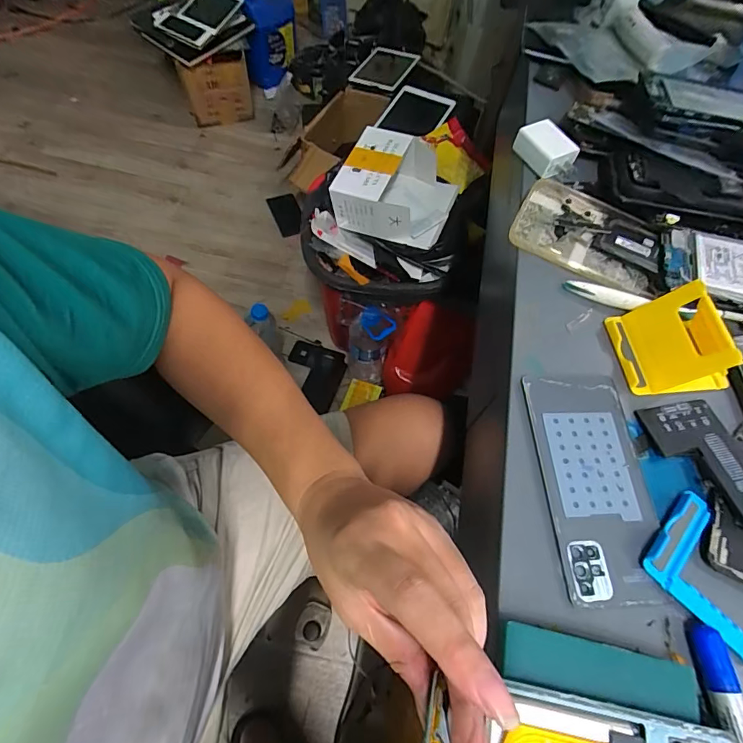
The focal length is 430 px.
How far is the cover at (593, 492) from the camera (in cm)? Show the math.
Opposite edges: (572, 377), (622, 605)
True span: about 16.4 cm
Span in the image = sqrt((622 - 572)^2 + (605 - 377)^2) = 233 px
Depth = focal length * true span / span in the image = 430 * 16.4 / 233 = 30.3 cm
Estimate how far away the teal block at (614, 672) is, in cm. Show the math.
Opposite edges: (503, 649), (700, 695)
True span: about 11.5 cm
Span in the image = sqrt((700 - 503)^2 + (695 - 649)^2) = 202 px
Depth = focal length * true span / span in the image = 430 * 11.5 / 202 = 24.5 cm
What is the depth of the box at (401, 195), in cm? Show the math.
Opposite edges: (337, 172), (455, 201)
True span: about 22.5 cm
Span in the image = sqrt((455 - 337)^2 + (201 - 172)^2) = 122 px
Depth = focal length * true span / span in the image = 430 * 22.5 / 122 = 79.3 cm
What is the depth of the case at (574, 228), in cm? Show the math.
Opposite edges: (511, 224), (653, 289)
True span: about 14.5 cm
Span in the image = sqrt((653 - 511)^2 + (289 - 224)^2) = 156 px
Depth = focal length * true span / span in the image = 430 * 14.5 / 156 = 40.0 cm
